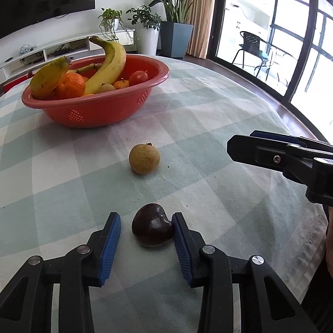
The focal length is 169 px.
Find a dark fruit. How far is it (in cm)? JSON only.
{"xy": [152, 225], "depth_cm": 10.6}
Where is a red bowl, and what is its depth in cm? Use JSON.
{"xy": [101, 114], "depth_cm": 16.1}
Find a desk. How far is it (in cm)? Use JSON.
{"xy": [14, 191], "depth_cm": 13.5}
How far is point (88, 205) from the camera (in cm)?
13.4
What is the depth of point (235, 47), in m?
1.731
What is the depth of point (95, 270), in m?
0.066
